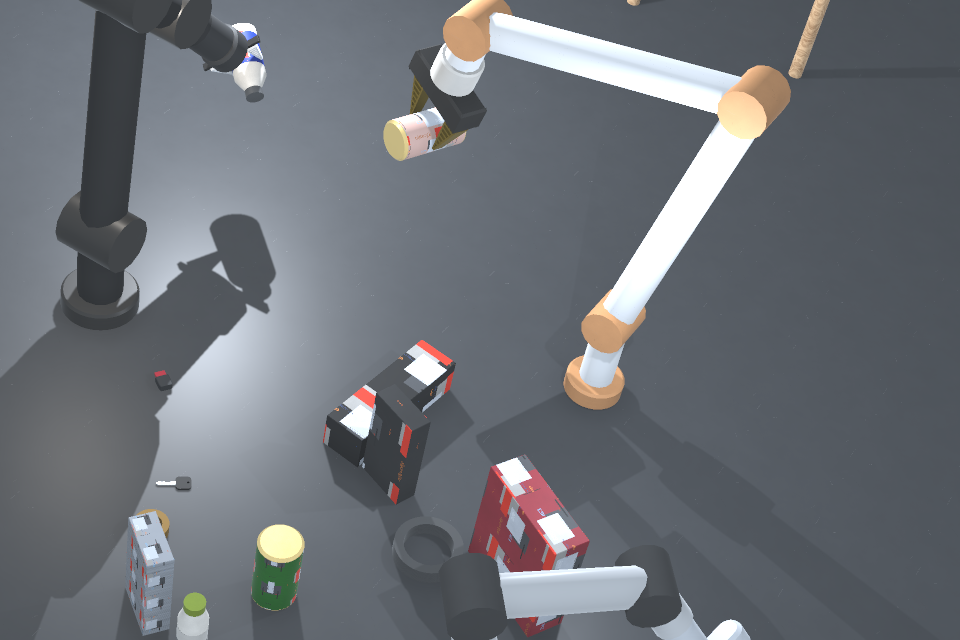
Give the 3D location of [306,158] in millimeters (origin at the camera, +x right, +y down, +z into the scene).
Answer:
(-317, -295, 3178)

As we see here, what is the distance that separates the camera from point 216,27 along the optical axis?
2.760 m

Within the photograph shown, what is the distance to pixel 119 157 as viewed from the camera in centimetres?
259.4

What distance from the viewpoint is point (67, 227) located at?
8.821ft

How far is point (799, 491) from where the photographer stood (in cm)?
280.9

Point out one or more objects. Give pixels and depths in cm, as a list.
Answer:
- box (526,529): 243.0 cm
- key (178,483): 260.4 cm

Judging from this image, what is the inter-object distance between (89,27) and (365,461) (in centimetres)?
117.4

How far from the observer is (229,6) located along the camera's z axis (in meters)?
3.462

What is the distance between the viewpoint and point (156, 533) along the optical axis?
7.673 ft

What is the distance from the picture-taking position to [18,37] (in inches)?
129.22

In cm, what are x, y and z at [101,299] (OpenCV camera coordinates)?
(-60.5, -3.3, 278.0)

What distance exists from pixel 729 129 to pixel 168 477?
3.206 feet

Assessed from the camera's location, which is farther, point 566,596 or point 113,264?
point 113,264

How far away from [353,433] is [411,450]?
0.125 metres

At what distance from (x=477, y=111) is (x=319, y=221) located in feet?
1.704

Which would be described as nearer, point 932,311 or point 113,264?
point 113,264

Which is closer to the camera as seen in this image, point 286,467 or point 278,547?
point 278,547

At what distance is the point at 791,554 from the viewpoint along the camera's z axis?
271.4 centimetres
